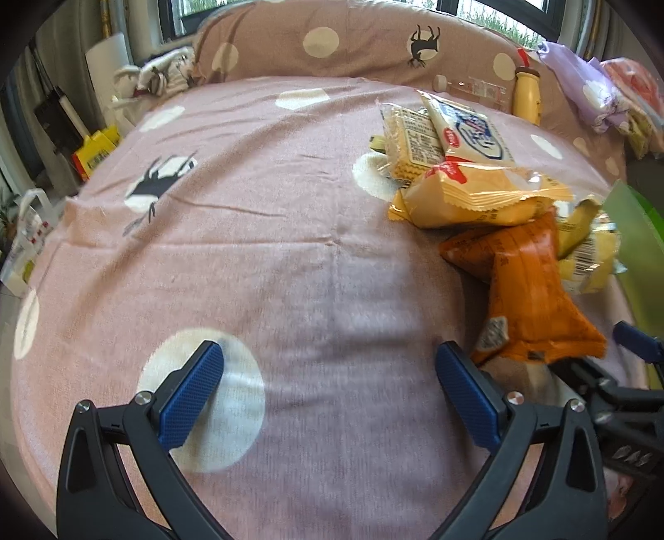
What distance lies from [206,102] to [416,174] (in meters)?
0.311

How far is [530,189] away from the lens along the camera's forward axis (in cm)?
8.5

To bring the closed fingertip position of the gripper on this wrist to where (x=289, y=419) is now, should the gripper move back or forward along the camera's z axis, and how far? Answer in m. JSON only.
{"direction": "back", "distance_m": 0.041}

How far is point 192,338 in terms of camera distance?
0.106 meters

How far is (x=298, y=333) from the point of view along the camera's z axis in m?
0.112

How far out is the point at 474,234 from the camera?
0.114 metres

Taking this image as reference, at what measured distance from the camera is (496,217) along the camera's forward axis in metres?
0.088

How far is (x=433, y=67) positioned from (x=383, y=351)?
20.71 inches

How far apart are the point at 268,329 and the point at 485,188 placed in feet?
0.369

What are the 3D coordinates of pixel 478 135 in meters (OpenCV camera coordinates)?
(0.103, -0.096, 0.140)

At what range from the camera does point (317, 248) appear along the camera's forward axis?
0.457 ft

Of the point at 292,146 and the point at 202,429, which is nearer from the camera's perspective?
the point at 202,429

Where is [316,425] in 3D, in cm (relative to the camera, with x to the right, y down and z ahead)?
(-0.7, 6.1, 8.9)

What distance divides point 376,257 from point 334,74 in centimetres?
43.7

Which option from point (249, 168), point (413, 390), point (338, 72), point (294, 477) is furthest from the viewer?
point (338, 72)

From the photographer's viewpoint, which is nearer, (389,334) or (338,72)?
(389,334)

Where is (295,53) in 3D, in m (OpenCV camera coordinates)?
(-0.070, -0.409, 0.344)

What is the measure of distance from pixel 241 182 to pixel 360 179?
8.6 centimetres

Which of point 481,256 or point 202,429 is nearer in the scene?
point 202,429

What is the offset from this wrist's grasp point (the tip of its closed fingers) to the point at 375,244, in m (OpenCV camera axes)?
(0.025, -0.050, 0.012)

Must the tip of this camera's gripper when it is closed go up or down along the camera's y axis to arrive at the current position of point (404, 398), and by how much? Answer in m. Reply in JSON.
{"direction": "down", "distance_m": 0.019}

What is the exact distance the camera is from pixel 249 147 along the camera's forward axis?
188mm

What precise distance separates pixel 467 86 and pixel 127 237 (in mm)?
572

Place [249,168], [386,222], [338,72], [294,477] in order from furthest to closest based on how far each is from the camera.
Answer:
1. [338,72]
2. [249,168]
3. [386,222]
4. [294,477]

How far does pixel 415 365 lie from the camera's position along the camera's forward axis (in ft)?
0.343

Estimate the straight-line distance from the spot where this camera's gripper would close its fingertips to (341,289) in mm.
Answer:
27

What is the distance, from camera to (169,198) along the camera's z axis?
14.5 cm
